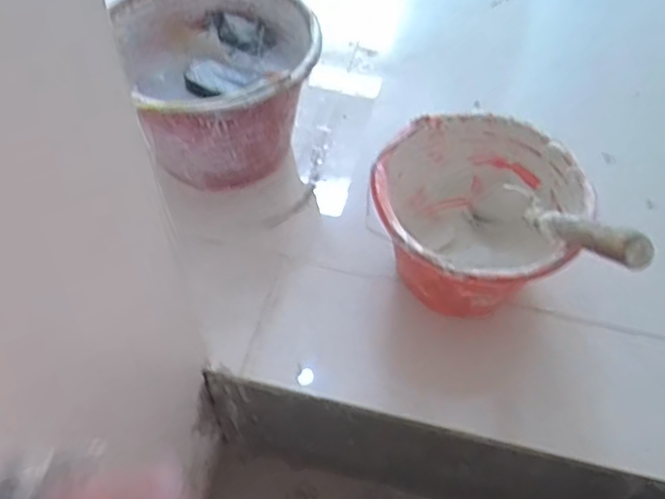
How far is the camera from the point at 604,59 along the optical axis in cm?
114.2

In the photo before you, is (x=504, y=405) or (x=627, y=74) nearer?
(x=504, y=405)

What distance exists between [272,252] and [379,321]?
0.538ft

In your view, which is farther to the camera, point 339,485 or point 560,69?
point 560,69

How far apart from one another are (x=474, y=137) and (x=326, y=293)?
27.3 cm

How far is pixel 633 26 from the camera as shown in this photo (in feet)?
3.545

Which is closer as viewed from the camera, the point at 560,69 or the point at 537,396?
the point at 537,396

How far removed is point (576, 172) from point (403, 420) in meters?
0.346

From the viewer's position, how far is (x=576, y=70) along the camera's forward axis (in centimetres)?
121.8

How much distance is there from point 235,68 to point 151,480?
650 mm

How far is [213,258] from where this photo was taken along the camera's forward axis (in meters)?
0.813

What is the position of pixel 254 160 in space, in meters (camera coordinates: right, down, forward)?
(-0.103, -0.119, 0.854)

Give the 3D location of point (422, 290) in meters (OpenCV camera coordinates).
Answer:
(0.107, 0.049, 0.755)

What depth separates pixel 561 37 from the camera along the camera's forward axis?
4.068 feet

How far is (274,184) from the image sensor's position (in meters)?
0.885

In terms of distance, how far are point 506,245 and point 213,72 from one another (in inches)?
17.91

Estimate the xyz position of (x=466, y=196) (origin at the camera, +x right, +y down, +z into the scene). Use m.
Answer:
(0.178, -0.071, 0.850)

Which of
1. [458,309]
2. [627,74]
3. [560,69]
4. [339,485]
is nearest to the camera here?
[458,309]

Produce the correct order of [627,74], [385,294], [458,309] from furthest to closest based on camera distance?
1. [627,74]
2. [385,294]
3. [458,309]

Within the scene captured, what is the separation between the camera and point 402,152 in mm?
777

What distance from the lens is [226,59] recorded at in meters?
0.896

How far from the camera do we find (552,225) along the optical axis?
668 millimetres

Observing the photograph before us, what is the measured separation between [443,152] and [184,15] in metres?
0.410
